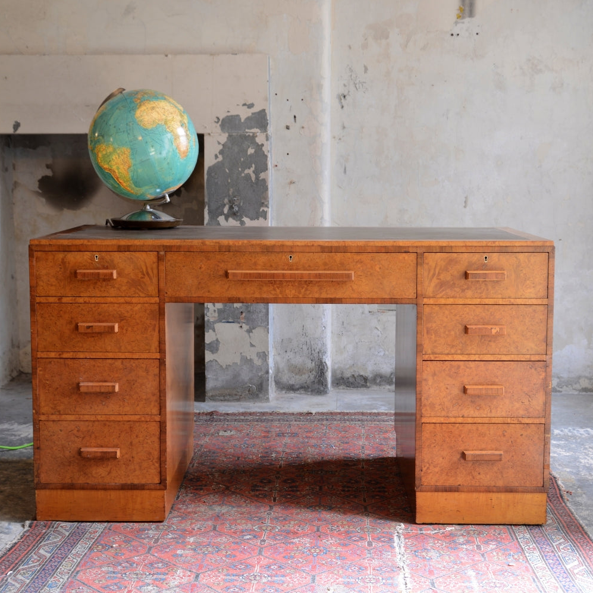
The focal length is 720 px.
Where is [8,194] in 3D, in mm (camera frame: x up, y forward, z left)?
(659, 4633, 1866)

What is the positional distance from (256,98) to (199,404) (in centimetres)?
185

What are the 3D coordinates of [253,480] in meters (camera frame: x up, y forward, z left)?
(-0.80, 3.12, 0.19)

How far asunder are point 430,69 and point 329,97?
631 mm

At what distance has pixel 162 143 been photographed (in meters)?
2.80

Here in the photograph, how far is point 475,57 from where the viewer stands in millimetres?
4353

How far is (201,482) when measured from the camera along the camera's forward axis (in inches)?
122

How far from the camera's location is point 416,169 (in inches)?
176

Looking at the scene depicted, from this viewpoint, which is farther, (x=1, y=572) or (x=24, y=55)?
(x=24, y=55)

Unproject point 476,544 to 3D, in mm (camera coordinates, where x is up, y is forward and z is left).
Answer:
(-874, 2546, -633)

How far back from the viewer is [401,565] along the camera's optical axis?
94.1 inches

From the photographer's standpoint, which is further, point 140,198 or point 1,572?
point 140,198

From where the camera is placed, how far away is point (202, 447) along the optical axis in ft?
11.6

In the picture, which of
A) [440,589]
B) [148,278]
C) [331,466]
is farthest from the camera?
[331,466]

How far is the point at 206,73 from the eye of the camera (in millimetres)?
4165

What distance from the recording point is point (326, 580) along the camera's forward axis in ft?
7.53

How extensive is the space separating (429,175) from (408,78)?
1.97 ft

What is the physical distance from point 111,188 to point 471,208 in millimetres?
2419

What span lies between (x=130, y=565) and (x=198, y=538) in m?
0.28

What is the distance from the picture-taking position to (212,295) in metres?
2.64

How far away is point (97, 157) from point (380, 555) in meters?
1.82

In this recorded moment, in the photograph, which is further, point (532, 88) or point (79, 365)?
point (532, 88)

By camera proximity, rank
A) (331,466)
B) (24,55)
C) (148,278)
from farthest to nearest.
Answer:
(24,55), (331,466), (148,278)
